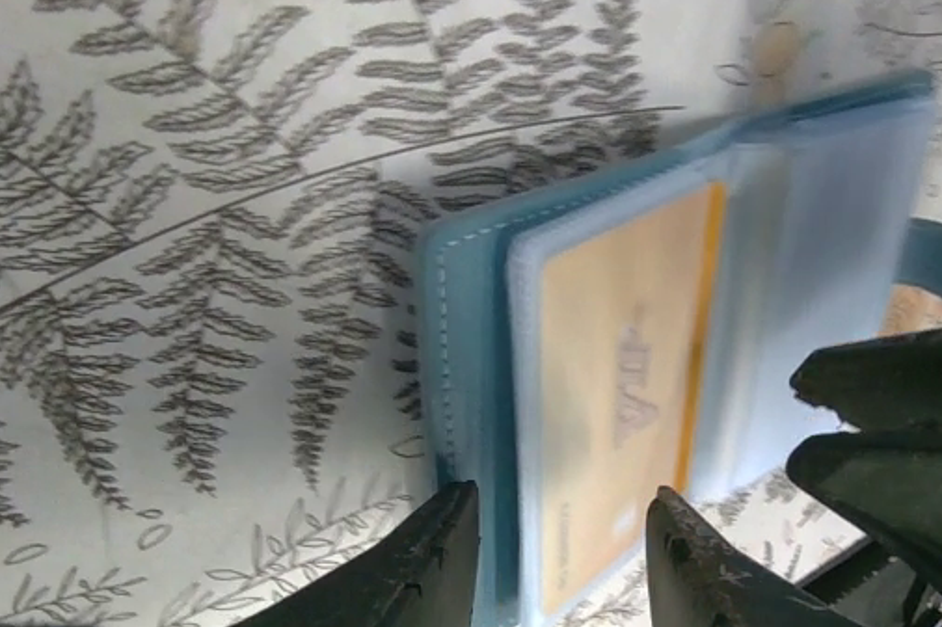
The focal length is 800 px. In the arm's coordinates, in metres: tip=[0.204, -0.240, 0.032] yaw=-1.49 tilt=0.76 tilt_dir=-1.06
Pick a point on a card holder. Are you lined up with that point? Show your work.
Card holder: at (738, 242)
Spot straight below the gripper: (540, 485)
Error right in the picture ≈ 0.059 m
Error up in the picture ≈ 0.032 m
Picture right, in the arm's axes = (cos(yaw), sin(yaw)) = (cos(-1.49), sin(-1.49)) = (0.081, -0.997)
Picture up, in the arm's axes = (-sin(yaw), cos(yaw)) = (0.997, 0.081)
Move = error right × picture right + error up × picture up = 0.059 × (0.081, -0.997) + 0.032 × (0.997, 0.081) = (0.037, -0.056) m
New position = tip + move = (0.204, -0.240) + (0.037, -0.056) = (0.241, -0.296) m
Distance to move = √(0.037² + (-0.056)²) = 0.067 m
Lined up (within 0.02 m)? 0.067 ≥ 0.02, so no
